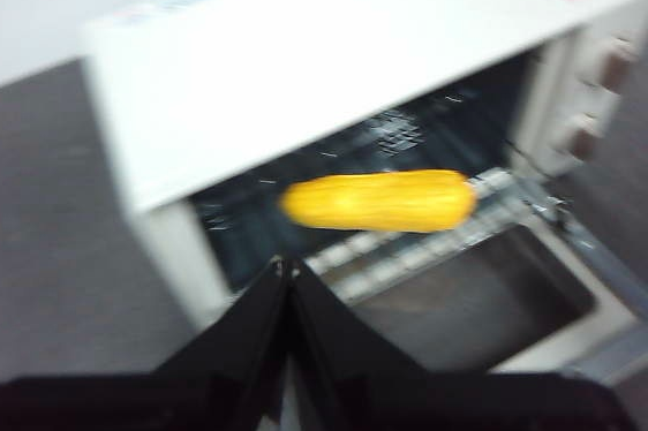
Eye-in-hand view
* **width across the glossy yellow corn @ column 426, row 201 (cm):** 3.9
